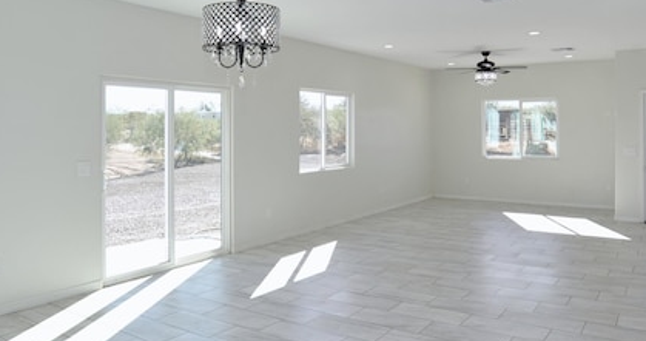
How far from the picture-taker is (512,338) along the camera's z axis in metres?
3.76

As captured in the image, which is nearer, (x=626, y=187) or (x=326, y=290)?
(x=326, y=290)

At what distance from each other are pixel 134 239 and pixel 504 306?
333cm

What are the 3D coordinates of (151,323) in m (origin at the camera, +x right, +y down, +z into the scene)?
(-1.22, 1.09, 4.08)

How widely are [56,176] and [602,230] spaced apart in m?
6.67

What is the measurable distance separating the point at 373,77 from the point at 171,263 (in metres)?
4.77

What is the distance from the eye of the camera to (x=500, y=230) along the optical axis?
7.77 m

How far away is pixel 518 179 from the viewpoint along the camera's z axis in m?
10.6

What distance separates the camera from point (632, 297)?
469 centimetres

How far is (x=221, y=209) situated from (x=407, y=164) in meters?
4.87

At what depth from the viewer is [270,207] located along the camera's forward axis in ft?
22.9

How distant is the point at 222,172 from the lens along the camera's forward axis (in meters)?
6.33

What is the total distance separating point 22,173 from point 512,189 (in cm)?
853

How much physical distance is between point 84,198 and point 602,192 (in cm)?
839

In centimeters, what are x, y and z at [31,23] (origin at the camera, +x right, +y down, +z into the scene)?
(-223, -112, 441)

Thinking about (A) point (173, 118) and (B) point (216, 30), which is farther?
(A) point (173, 118)

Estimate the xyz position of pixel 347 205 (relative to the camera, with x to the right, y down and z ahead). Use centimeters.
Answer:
(36, 53, 859)

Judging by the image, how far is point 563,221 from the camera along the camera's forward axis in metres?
8.52

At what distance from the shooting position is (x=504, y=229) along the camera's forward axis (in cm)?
789

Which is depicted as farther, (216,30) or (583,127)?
(583,127)

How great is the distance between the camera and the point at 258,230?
268 inches

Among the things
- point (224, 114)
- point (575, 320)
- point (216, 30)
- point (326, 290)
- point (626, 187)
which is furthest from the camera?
point (626, 187)

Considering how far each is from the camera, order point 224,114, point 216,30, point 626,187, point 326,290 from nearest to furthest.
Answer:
point 216,30
point 326,290
point 224,114
point 626,187
